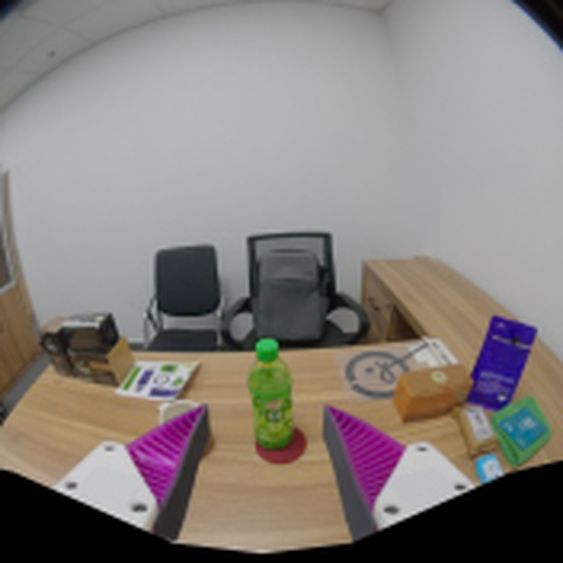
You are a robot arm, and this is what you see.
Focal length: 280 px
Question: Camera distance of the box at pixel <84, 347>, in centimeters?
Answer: 51.8 centimeters

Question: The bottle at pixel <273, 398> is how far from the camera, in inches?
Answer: 14.2 inches

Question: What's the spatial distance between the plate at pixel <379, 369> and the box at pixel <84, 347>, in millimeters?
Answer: 689 millimeters

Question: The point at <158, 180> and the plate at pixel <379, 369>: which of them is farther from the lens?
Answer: the point at <158, 180>

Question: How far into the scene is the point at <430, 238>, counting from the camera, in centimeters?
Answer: 147.2 centimeters

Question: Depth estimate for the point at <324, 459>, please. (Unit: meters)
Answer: 0.385 meters

